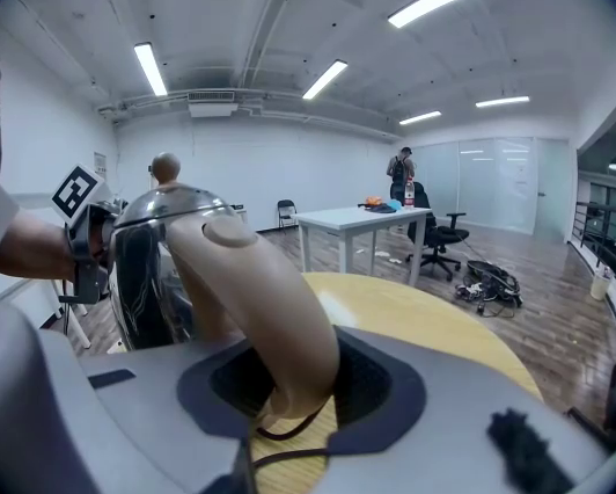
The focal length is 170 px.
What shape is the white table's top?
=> The white table's top is rectangular.
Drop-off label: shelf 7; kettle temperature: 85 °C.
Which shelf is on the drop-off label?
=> The drop-off label says shelf 7.
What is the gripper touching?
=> A tan kettle handle
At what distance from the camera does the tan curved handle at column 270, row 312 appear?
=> 0.07 m from the camera.
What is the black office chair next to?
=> The black office chair is next to the white table.
